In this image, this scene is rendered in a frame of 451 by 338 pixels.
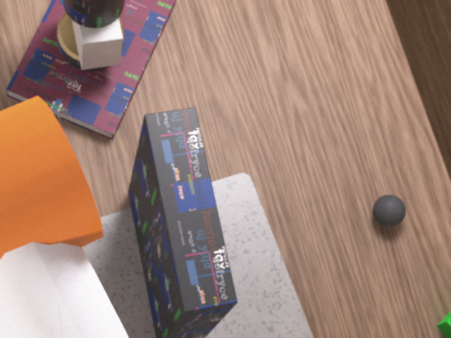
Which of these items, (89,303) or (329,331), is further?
(329,331)

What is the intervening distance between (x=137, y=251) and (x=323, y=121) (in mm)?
310

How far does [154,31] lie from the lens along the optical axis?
130.2cm

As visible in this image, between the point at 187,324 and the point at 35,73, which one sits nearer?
the point at 187,324

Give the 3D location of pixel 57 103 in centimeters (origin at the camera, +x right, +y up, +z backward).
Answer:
(-21.4, 8.4, -125.0)

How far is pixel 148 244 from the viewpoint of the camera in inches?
44.41

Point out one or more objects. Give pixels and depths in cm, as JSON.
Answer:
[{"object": "box", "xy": [179, 228], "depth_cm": 96.0}]

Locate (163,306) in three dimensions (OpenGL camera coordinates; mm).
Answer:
(-69, -152, -1085)

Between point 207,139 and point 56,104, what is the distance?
7.93 inches

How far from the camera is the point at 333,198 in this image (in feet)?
4.240

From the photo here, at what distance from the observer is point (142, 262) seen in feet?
3.974

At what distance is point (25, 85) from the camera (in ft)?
4.102

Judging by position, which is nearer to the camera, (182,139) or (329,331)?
(182,139)

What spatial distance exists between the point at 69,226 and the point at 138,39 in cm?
74.6

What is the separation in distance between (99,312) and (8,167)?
0.103 m

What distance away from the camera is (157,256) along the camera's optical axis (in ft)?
3.495

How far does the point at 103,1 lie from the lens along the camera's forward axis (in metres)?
1.102

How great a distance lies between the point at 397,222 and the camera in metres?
1.263
